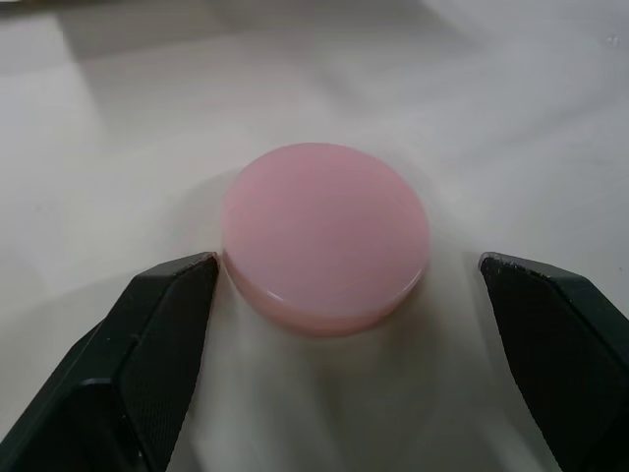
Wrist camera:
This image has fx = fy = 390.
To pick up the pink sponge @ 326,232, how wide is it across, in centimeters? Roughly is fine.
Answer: 5
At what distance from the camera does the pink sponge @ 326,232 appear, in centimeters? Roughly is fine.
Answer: 9
